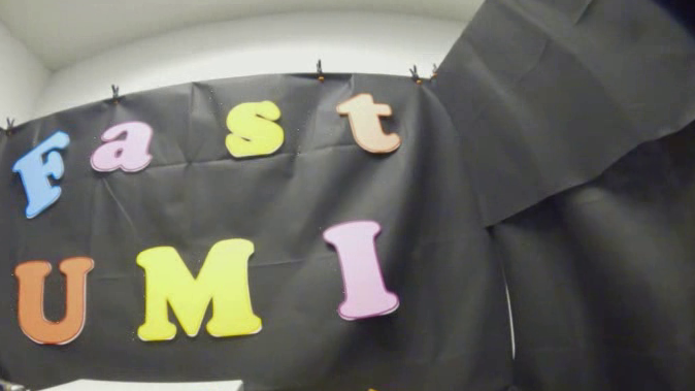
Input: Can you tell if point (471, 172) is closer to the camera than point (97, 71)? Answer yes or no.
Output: Yes.
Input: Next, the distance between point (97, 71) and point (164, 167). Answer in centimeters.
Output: 128.9
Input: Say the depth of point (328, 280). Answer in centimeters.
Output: 89.0
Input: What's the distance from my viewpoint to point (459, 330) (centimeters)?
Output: 87.2
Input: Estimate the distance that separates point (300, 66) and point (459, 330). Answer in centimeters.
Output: 135.1
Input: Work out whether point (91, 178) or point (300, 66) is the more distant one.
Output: point (300, 66)
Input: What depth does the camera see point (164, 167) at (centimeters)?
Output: 98.1
